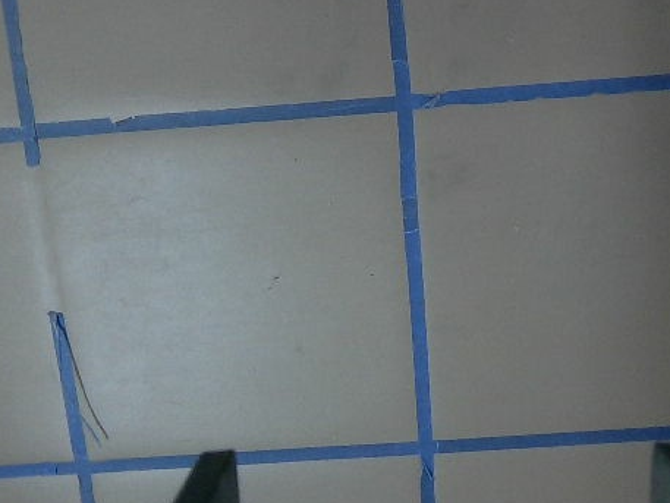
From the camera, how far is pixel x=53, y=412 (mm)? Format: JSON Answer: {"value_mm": 508}
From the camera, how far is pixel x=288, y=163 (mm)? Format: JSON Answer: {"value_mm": 450}
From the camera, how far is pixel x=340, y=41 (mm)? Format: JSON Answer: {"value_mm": 428}
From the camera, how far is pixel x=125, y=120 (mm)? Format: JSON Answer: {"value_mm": 454}
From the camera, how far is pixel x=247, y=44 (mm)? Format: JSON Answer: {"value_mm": 435}
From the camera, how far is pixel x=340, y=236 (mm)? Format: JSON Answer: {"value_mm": 458}
